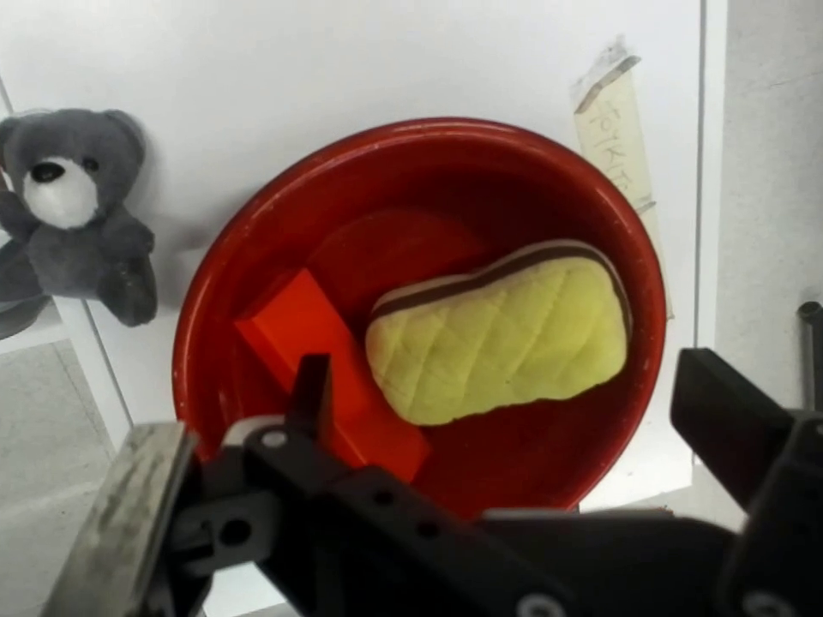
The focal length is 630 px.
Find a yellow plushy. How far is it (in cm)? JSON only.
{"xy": [501, 338], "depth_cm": 19.6}
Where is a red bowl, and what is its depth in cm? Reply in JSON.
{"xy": [436, 138], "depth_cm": 17.6}
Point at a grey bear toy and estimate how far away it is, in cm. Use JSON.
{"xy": [72, 215], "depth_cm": 17.5}
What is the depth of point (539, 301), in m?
0.192
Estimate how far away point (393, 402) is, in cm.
21.6
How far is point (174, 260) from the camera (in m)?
0.225
